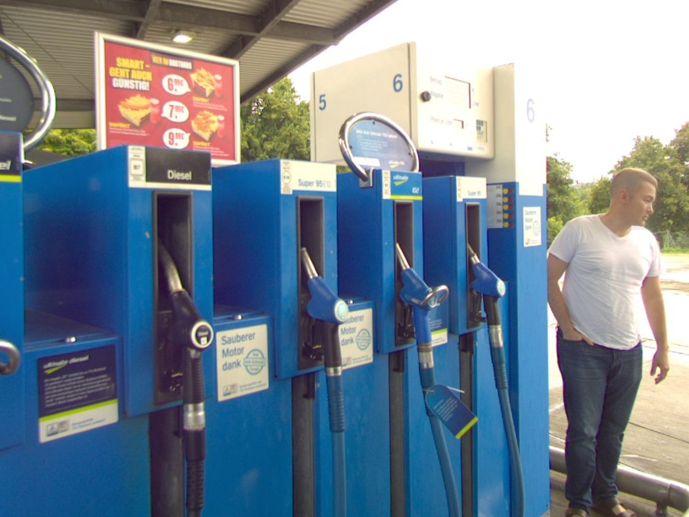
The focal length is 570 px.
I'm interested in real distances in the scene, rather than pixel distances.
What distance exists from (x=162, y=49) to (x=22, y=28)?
0.39 metres

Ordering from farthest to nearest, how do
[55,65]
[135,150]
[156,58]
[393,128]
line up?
[393,128]
[156,58]
[135,150]
[55,65]

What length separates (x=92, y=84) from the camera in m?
0.99

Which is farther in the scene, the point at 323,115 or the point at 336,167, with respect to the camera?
the point at 323,115

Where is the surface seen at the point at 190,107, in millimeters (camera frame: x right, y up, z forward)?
(-399, 378, 1423)

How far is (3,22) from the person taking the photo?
36.7 inches

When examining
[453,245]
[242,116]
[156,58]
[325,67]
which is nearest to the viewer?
[156,58]

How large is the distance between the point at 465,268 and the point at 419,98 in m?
20.6

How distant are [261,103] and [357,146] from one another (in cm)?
32

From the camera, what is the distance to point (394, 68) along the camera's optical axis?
6.34ft

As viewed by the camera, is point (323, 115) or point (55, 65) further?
point (323, 115)

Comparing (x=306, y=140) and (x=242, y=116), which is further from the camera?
(x=242, y=116)

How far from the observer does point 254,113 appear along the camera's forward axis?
1.59 m

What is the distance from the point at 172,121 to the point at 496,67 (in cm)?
142

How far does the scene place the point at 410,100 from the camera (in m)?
1.88

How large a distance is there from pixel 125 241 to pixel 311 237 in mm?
625

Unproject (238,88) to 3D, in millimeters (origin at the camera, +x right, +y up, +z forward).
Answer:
(-286, 445, 1499)

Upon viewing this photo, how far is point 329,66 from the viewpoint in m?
2.23

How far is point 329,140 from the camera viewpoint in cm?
160

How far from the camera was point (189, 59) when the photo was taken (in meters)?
1.33

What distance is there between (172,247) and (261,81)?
587mm

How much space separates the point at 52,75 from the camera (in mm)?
1031

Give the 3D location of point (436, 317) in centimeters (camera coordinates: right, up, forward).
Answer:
(155, -95, 998)
